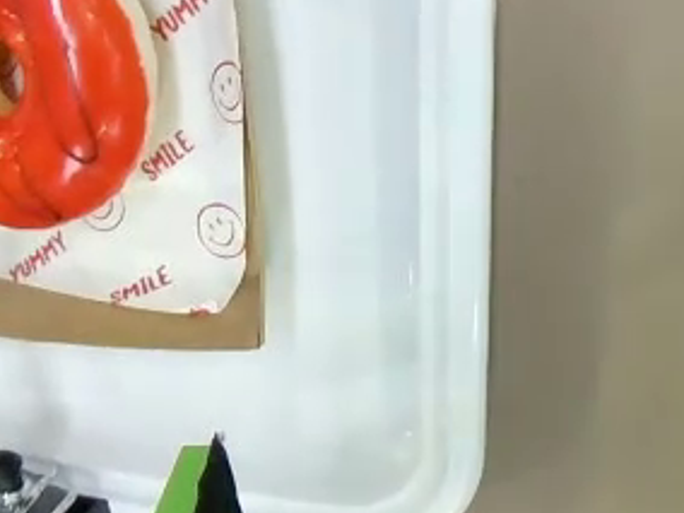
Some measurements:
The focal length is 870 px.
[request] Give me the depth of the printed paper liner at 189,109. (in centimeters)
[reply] 25.1cm
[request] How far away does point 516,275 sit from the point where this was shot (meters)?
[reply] 0.254m
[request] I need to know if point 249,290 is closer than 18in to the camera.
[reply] yes
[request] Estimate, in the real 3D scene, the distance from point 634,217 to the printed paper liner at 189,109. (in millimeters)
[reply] 133mm
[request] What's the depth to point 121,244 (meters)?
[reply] 0.271m
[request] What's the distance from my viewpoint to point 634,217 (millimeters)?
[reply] 240mm
